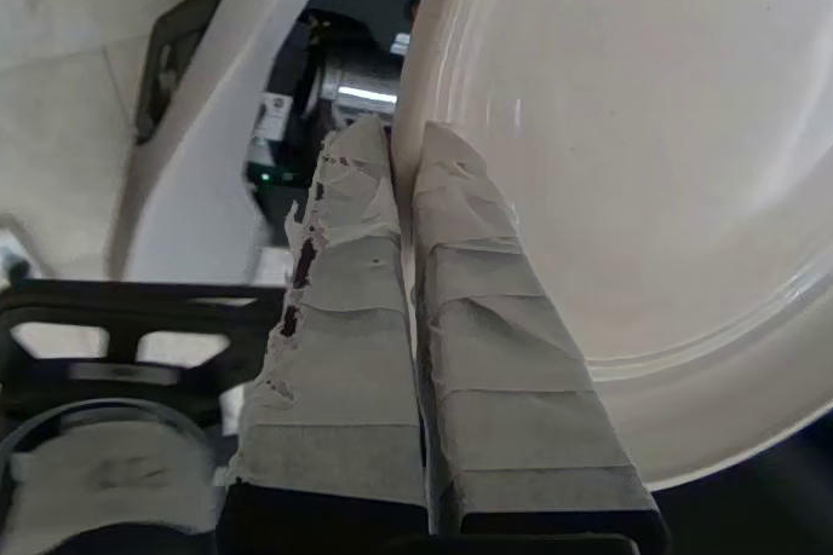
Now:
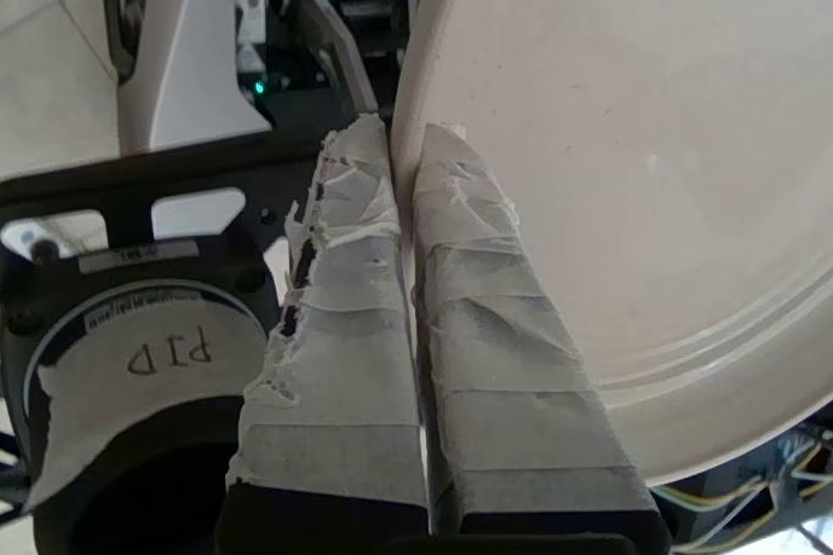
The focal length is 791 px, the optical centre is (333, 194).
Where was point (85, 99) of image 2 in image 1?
[99, 140]
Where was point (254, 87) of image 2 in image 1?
[259, 178]
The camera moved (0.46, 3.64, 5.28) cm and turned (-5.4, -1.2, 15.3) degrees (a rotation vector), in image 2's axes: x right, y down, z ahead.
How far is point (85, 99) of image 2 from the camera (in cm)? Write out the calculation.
Same point in image 1: (99, 140)
Lens distortion: small
Corrected for the turn = (99, 140) rotated by (5.4, 1.2, -15.3) degrees = (99, 128)
Disparity in y = 128 - 99 = 29 px
Pixels from centre = 128 - 194 = -66 px
Depth = (focal length * move down - pixels from centre * move ahead) / disparity = (791 * 3.64 - (-66) * 5.28) / 29 = (2879.24 - (-348.48)) / 29 = 3227.72 / 29 = 111.3 cm
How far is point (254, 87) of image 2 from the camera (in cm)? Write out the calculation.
Same point in image 1: (259, 178)
Lens distortion: small
Corrected for the turn = (259, 178) rotated by (5.4, 1.2, -15.3) degrees = (264, 122)
Disparity in y = 122 - 87 = 35 px
Pixels from centre = 122 - 194 = -72 px
Depth = (focal length * move down - pixels from centre * move ahead) / disparity = (791 * 3.64 - (-72) * 5.28) / 35 = (2879.24 - (-380.16)) / 35 = 3259.4 / 35 = 93.1 cm
